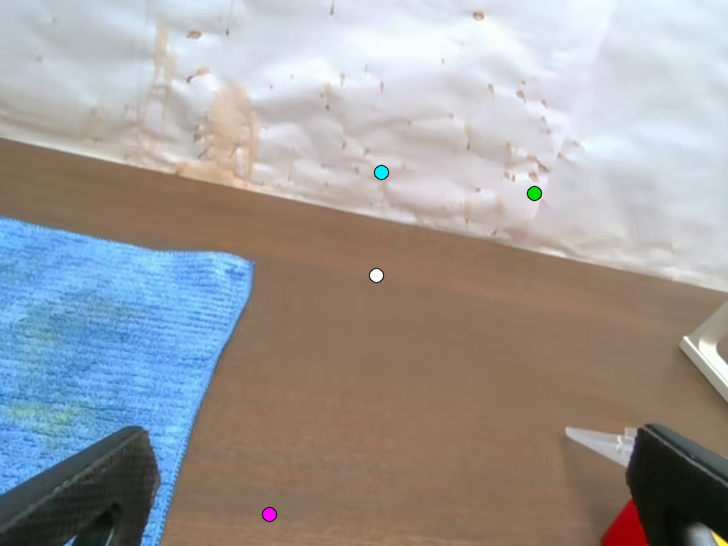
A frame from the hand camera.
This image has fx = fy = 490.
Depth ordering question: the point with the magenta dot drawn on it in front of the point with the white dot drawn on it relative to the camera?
yes
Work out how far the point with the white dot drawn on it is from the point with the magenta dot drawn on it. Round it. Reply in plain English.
The estimated distance from the point with the magenta dot drawn on it to the point with the white dot drawn on it is 27 centimetres.
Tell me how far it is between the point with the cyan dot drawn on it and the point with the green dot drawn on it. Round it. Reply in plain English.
The distance from the point with the cyan dot drawn on it to the point with the green dot drawn on it is 19 centimetres.
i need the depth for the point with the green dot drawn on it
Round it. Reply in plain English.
Seen from the camera, the point with the green dot drawn on it lies at a depth of 61 centimetres.
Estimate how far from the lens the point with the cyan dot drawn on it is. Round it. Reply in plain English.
Seen from the camera, the point with the cyan dot drawn on it lies at a depth of 59 centimetres.
